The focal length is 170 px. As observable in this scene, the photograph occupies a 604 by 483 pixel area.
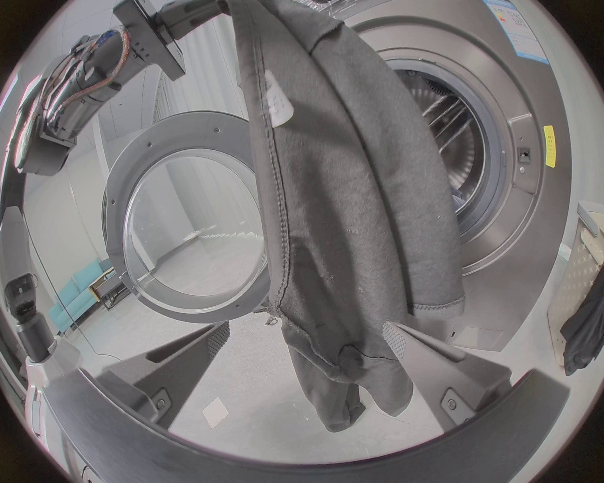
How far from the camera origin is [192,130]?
0.223m

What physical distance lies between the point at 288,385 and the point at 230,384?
0.204 meters

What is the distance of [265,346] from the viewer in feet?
1.667

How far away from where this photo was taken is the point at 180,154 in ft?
0.760

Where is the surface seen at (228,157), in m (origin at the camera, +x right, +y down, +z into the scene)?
(-0.135, -0.153, 0.266)

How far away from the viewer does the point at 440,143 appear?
325 millimetres

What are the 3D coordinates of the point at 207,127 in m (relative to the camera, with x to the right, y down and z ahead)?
(-0.169, -0.203, 0.233)

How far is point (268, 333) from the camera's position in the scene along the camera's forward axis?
562mm

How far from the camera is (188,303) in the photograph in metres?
0.276

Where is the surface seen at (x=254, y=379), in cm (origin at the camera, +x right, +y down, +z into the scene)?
(-14.4, 41.9, 40.0)

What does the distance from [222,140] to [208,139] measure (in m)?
0.025

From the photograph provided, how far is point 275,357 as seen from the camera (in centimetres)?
45.6

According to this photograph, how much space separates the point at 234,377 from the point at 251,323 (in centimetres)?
24.2

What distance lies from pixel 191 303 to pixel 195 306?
12 mm

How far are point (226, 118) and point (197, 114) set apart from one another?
56mm

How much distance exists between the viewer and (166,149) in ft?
0.705

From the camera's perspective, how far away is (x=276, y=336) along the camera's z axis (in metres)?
0.539

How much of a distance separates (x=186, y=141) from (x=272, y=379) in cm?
60.9
